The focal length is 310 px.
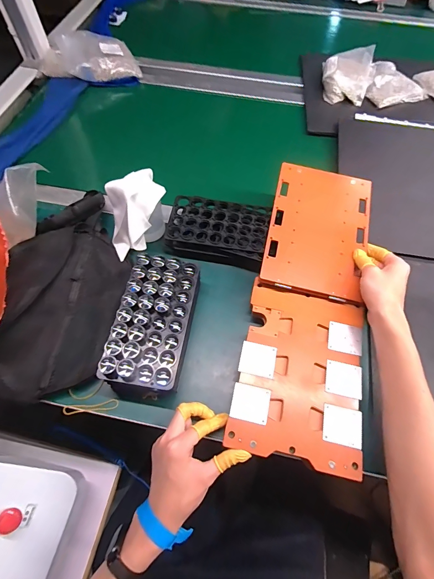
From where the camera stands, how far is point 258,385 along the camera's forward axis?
41.7cm

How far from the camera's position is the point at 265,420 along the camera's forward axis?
1.299ft

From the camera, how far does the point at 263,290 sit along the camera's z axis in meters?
0.486

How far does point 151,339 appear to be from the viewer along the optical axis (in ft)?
1.389

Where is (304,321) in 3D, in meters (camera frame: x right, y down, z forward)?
(0.131, 0.048, 0.463)

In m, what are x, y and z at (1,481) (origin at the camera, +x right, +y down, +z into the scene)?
(-0.299, 0.266, 0.429)

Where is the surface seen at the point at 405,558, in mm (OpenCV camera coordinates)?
(187, 267, 307)

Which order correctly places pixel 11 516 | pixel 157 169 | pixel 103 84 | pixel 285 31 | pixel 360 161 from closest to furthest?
pixel 11 516
pixel 360 161
pixel 103 84
pixel 157 169
pixel 285 31

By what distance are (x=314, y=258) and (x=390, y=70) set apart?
0.683 meters

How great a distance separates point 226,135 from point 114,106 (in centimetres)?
31.6

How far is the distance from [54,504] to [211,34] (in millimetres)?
1667

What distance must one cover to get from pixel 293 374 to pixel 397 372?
0.126m

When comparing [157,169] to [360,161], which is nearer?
[360,161]

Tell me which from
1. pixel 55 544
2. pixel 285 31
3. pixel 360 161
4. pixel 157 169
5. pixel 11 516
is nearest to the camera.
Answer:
pixel 11 516

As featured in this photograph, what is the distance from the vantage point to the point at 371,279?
0.434 meters

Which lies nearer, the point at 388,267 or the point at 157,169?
the point at 388,267

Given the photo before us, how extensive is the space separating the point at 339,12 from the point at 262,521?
1.487 meters

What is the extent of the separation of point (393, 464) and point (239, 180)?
31.10 inches

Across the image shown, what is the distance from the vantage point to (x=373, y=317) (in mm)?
417

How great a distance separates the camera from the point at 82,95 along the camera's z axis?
802 mm

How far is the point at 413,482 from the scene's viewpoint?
329 millimetres

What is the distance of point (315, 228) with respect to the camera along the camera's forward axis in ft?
1.666

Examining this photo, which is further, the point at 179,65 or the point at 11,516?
the point at 179,65
